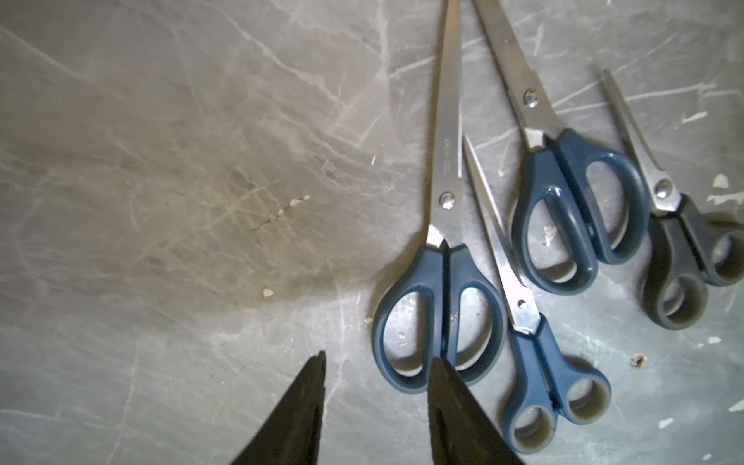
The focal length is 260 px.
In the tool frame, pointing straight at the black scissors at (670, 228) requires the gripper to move up.
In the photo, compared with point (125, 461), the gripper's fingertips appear higher.
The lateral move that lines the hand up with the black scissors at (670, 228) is 14.8 centimeters right.
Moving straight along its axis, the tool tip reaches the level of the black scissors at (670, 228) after 5.2 centimeters.
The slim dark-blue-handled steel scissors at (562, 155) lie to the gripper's right.
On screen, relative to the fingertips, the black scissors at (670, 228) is higher.
